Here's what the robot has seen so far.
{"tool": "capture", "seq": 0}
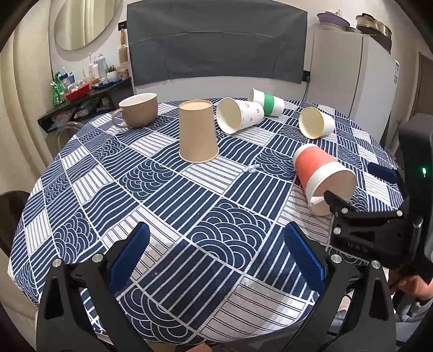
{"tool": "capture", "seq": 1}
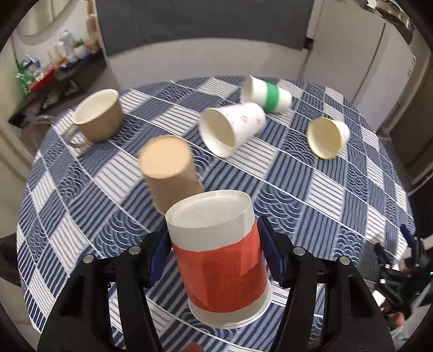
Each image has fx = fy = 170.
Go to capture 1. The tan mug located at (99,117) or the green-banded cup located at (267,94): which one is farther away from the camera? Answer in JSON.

{"estimate": "green-banded cup"}

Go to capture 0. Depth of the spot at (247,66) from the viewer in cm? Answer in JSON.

{"estimate_cm": 88.6}

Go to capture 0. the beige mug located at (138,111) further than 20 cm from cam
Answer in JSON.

{"estimate": true}

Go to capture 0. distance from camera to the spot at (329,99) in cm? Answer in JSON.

{"estimate_cm": 81.8}

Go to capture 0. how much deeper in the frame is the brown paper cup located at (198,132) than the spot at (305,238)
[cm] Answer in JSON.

{"estimate_cm": 15.5}

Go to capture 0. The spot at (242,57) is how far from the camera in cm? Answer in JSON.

{"estimate_cm": 84.4}

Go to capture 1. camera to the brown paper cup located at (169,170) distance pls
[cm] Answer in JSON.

{"estimate_cm": 13.9}

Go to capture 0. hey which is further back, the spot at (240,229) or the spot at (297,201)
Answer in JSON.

{"estimate": "spot at (297,201)"}

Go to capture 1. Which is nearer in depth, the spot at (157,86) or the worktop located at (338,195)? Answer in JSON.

{"estimate": "worktop located at (338,195)"}

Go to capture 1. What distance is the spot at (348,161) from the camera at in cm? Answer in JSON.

{"estimate_cm": 27.4}

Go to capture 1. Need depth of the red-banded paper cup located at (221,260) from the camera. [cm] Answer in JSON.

{"estimate_cm": 7.8}

